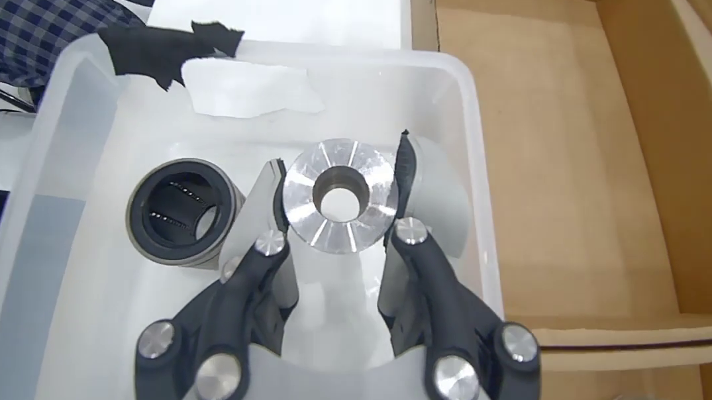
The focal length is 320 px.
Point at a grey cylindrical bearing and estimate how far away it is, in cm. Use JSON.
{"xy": [171, 214], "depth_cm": 17.5}
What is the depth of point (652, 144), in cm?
24.9
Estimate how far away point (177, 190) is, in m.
0.169
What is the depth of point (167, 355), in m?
0.066
